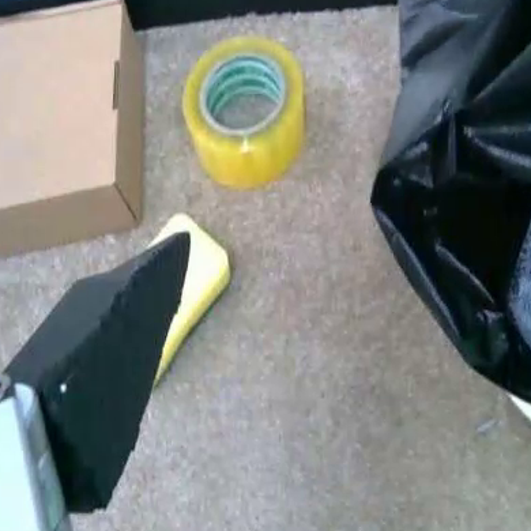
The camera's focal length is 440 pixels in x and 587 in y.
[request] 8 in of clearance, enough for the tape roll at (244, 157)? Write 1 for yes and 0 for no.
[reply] 1
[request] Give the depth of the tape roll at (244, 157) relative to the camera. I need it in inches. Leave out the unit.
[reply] 17.0
